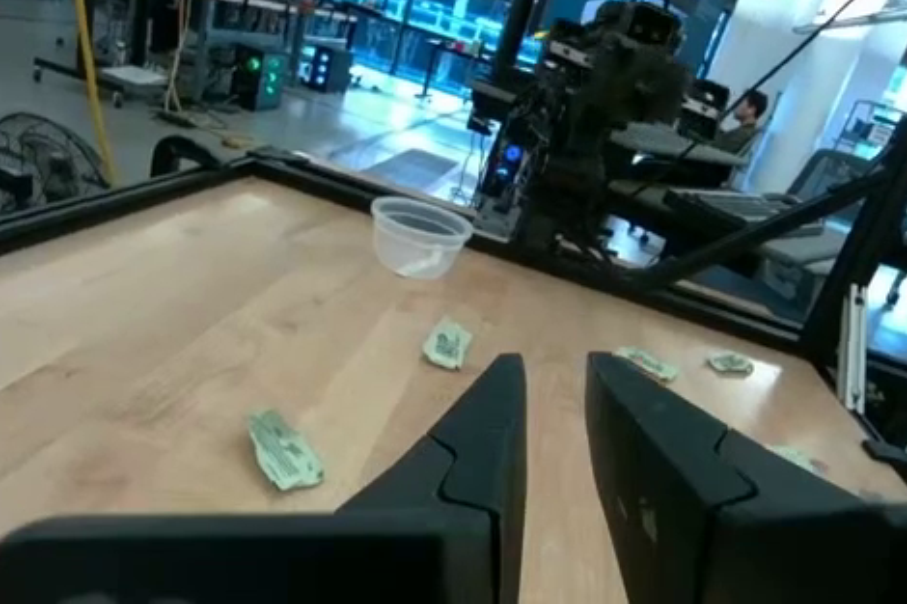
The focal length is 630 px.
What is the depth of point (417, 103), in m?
4.985
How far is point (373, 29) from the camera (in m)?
4.817
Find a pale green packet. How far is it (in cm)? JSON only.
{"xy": [288, 460], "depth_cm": 34.0}
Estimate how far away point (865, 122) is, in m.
4.239
